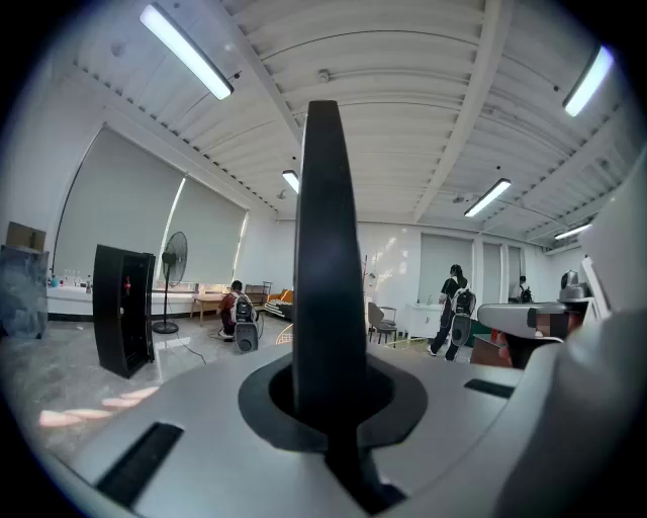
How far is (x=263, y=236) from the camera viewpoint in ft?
14.040

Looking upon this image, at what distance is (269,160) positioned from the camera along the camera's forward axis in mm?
2279

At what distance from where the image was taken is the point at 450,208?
8.826ft

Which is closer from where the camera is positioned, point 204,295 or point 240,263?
point 204,295

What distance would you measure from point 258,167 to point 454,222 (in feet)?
15.159

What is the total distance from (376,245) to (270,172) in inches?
114.78

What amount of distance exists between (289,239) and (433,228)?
3976mm

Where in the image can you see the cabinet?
(124,308)

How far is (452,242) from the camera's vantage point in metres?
3.267

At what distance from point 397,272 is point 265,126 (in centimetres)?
379.0

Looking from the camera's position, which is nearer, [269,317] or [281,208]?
[269,317]

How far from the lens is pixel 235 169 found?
2542 millimetres

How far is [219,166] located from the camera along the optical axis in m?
2.426

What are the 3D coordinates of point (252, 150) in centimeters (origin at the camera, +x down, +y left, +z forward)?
(-180.1, 119.1, 202.3)

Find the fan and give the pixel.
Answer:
[175, 264]

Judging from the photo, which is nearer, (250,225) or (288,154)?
(288,154)

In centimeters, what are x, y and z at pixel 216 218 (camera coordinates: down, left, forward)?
(-96.7, 243.4, 294.0)

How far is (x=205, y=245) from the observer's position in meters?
2.777

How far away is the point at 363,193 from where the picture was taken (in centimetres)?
296.7
